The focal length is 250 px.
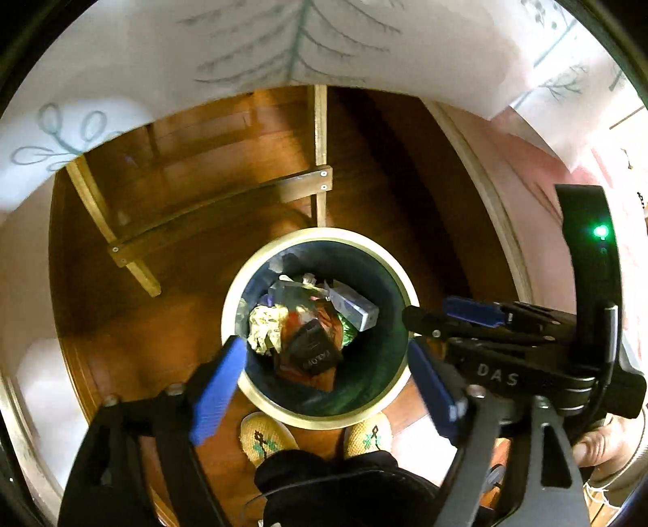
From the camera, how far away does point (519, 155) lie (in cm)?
22.3

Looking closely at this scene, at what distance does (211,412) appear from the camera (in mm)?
72

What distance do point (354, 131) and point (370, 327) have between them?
0.53 m

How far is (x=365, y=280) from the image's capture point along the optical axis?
0.34 meters

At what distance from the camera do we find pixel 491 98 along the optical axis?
0.08m

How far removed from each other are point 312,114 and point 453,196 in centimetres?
28.6

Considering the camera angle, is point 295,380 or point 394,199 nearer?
point 295,380

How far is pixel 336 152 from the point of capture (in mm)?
577

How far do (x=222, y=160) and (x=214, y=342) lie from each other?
0.41m

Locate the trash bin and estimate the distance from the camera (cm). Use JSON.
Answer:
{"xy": [399, 279], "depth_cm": 28.1}

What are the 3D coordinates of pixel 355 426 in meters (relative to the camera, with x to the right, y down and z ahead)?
(0.068, 0.316, 0.449)

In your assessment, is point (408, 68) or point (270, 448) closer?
point (408, 68)

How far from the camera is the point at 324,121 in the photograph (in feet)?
1.06

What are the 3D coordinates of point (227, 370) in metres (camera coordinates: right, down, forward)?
(-0.038, 0.038, 0.089)

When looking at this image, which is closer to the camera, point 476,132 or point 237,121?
point 476,132

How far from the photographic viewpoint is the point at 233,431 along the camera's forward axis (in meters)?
0.42

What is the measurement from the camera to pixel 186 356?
1.416 feet

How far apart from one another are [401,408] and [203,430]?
536 millimetres
